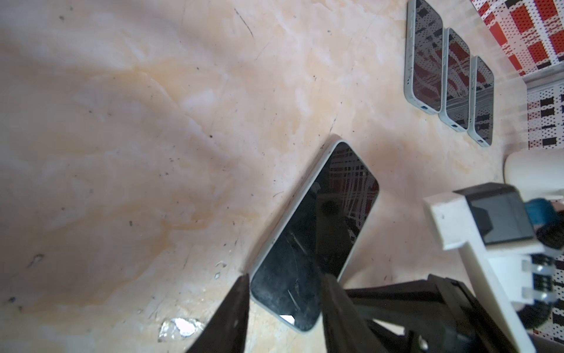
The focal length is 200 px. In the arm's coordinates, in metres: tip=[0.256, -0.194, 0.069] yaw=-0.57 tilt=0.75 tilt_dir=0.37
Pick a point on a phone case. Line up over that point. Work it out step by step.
Phone case: pixel (322, 161)
Spot straight below the gripper: (244, 256)
Error right in the image ≈ 0.068 m
Error up in the image ≈ 0.072 m
Image right, in the arm's axes = (cos(yaw), sin(yaw)) = (cos(-0.57), sin(-0.57)) = (0.842, -0.540)
Image up, in the arm's axes = (-sin(yaw), cos(yaw)) = (0.540, 0.842)
Move = error right · image right + error up · image up = 0.068 · (0.842, -0.540) + 0.072 · (0.540, 0.842) = (0.096, 0.024) m
Goal = tip + move = (0.256, -0.194) + (0.096, 0.024) = (0.352, -0.170) m
Length of the move = √(0.096² + 0.024²) = 0.099 m
Already lined up (within 0.02 m)? 0.099 ≥ 0.02, so no
